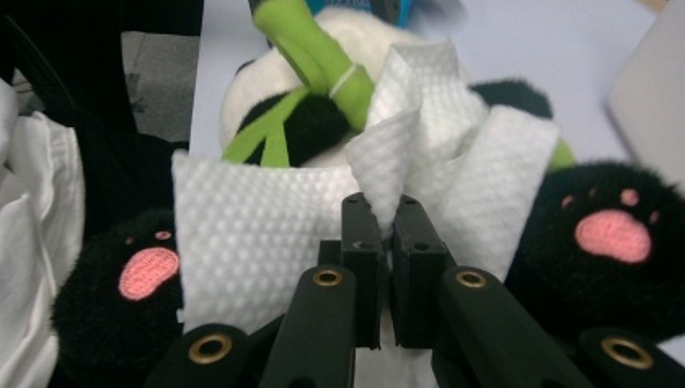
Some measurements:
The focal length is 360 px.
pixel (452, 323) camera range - 6.3 cm
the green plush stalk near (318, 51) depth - 16.1 cm
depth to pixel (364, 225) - 8.9 cm
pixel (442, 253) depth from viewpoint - 7.5 cm
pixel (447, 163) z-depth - 13.6 cm
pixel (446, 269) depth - 7.5 cm
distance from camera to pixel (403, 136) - 10.3 cm
